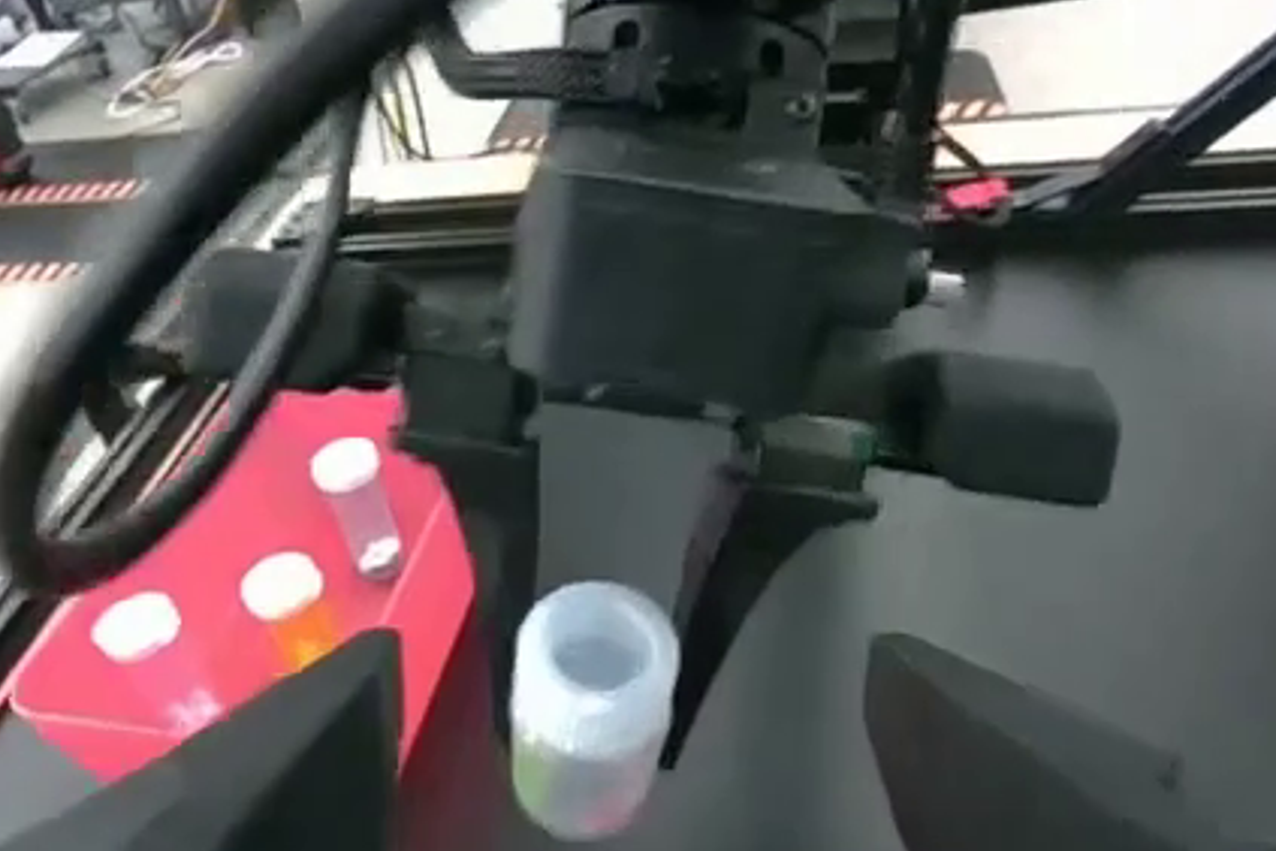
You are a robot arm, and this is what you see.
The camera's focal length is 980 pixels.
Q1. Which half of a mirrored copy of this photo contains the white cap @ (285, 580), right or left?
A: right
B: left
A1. A

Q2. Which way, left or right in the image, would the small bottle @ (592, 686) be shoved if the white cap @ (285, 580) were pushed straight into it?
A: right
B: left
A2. A

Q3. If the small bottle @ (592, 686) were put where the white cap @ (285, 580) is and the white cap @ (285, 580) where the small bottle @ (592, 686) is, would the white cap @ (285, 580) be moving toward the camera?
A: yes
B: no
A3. A

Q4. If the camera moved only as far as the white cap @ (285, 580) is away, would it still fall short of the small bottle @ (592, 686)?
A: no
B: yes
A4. A

